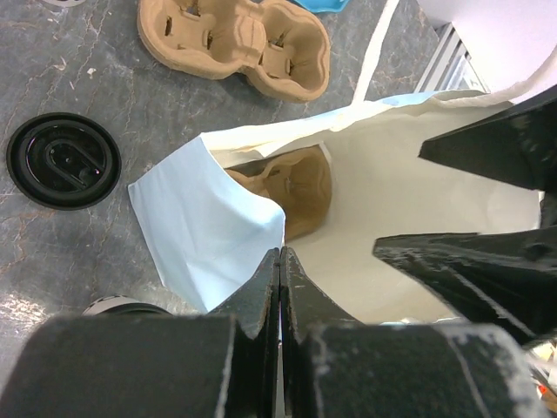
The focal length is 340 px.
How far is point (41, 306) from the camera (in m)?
0.30
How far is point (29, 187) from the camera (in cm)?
29.0
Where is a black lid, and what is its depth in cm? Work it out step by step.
Location: (63, 157)
Edges: (63, 113), (63, 209)
Apparent span = 209 - 113 = 96 px
Actual span ~ 8.7 cm
Distance from the camera = focal length * actual span / apparent span = 340 * 8.7 / 96 = 30.8 cm
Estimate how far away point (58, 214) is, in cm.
31.2
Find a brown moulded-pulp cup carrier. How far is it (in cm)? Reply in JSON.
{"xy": [172, 25], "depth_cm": 34.8}
